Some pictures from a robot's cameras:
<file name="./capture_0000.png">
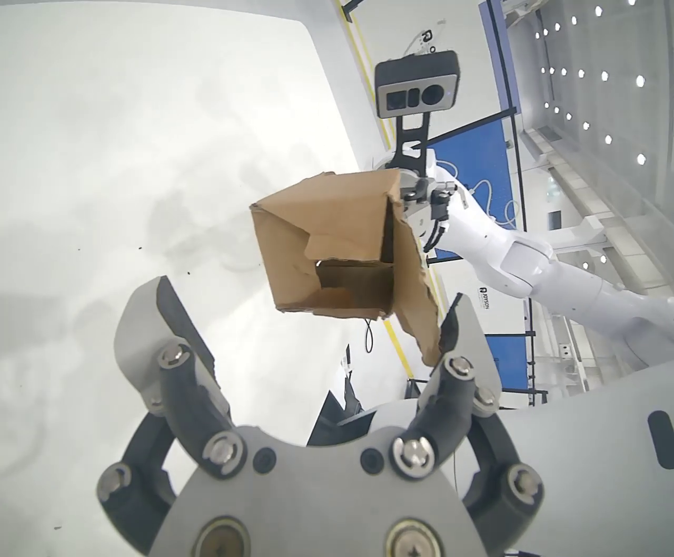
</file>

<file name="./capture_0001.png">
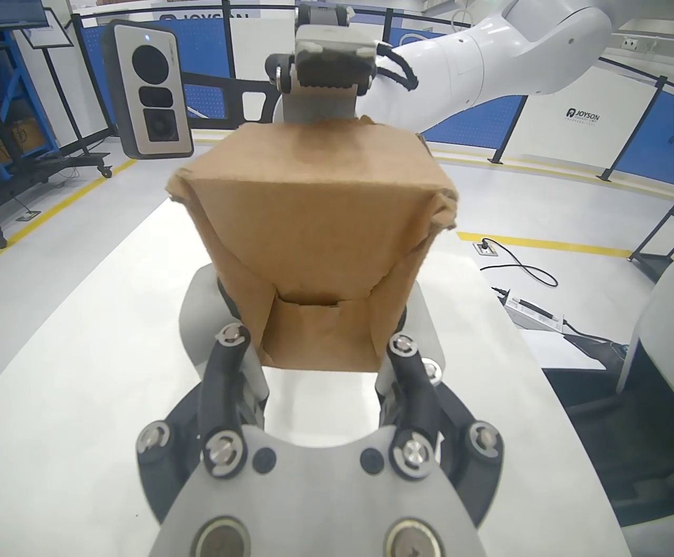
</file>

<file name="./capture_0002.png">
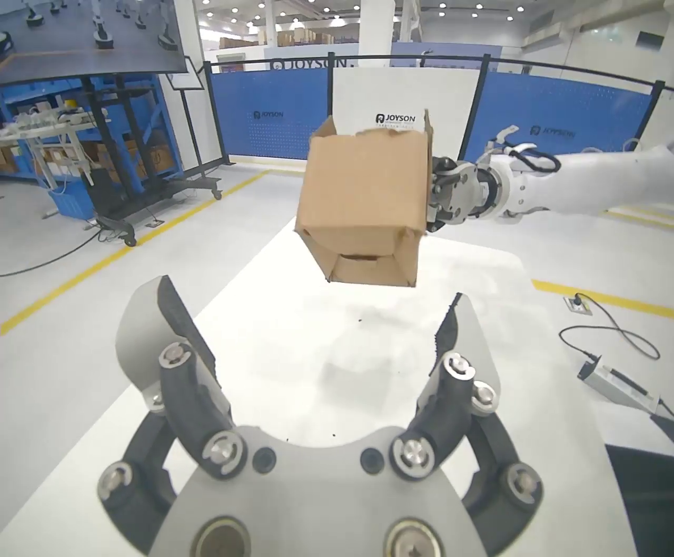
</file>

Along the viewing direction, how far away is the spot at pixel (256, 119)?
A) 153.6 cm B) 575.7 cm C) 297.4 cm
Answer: C
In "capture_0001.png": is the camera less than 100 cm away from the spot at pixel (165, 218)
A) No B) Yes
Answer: B
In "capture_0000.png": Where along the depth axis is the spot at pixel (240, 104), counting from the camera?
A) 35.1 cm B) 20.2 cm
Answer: A
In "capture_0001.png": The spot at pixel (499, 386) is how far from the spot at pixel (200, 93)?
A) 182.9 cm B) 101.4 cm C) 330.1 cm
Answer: C
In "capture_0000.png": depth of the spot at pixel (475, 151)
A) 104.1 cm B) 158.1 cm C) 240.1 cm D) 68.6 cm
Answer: C
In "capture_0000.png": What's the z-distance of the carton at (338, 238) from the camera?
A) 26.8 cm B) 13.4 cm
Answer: B
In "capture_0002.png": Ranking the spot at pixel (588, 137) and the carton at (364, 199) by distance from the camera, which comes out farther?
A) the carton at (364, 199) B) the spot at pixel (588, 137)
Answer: B
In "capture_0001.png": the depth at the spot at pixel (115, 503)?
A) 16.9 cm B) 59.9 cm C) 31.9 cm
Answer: A
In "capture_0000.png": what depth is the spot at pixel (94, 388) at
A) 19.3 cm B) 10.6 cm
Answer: A
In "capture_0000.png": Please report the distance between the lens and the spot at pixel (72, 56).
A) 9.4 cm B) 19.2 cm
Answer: B
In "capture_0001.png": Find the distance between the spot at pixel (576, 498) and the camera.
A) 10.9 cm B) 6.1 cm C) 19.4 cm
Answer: C
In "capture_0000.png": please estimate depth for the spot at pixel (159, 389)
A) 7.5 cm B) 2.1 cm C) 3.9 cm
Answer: A
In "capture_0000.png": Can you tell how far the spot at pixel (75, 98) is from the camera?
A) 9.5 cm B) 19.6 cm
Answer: B
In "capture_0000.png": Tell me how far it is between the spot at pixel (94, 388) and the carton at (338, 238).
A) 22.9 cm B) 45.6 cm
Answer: A
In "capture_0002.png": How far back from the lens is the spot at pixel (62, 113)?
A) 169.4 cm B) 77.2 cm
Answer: A
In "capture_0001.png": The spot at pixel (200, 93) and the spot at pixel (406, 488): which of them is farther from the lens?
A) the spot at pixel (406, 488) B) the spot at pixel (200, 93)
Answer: B
